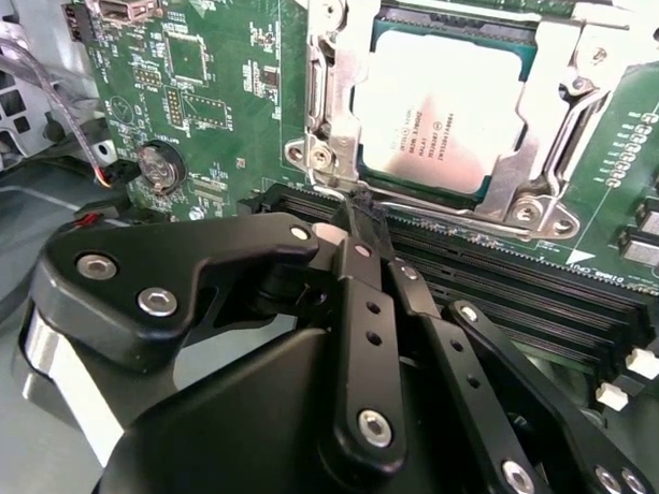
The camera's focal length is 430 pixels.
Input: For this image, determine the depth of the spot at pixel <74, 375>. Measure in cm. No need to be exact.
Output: Its depth is about 7 cm.
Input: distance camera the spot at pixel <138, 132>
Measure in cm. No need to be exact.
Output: It's roughly 19 cm from the lens.
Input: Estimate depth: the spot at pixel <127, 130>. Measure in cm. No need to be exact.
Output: Estimated at 19 cm.
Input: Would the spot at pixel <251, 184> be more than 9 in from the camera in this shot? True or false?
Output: False.
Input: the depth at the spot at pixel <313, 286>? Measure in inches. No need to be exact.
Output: Its depth is about 4 in.
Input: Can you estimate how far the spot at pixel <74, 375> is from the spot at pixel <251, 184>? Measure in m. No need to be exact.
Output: About 0.12 m.
